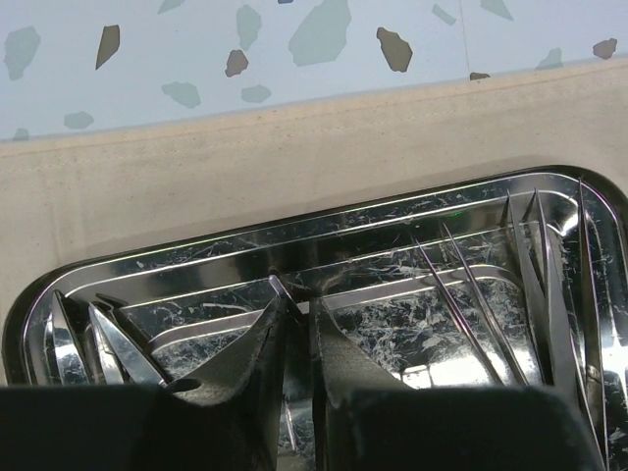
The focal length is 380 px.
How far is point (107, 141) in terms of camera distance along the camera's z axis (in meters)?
0.150

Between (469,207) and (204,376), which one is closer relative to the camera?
(204,376)

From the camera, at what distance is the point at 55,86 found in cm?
15.0

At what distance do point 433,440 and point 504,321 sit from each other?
0.449 feet

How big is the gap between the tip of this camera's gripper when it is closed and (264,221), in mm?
35

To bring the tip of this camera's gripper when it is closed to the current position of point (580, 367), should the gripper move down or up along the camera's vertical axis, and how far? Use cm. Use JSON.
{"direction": "down", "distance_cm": 2.7}

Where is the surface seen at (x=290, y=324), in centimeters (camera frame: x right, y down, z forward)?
(-1.2, 3.4, 15.1)

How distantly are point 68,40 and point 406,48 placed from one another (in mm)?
134

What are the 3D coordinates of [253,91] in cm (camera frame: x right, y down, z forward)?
(-2.6, -5.8, 15.1)

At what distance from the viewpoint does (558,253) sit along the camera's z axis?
0.149m

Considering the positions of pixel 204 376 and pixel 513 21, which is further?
pixel 513 21

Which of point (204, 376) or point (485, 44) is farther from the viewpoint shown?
point (485, 44)

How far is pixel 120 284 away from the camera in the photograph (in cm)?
14.8

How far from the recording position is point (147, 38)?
0.149 metres

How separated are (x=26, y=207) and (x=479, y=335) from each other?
187mm

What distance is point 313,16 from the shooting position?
15.0 centimetres

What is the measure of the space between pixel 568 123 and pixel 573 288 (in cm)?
6.6

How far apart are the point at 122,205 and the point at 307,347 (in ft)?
0.304

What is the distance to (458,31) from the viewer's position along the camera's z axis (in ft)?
0.495

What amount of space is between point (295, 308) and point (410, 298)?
0.149 ft

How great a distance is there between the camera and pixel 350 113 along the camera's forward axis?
0.151m

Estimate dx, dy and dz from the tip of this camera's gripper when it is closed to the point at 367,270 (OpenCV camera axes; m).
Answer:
(0.026, -0.012, 0.000)

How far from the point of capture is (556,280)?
149 millimetres

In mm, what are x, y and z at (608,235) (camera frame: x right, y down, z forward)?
(112, -1, 147)

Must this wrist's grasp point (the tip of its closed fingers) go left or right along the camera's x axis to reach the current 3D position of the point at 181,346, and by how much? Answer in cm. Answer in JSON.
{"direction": "left", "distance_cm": 4.7}
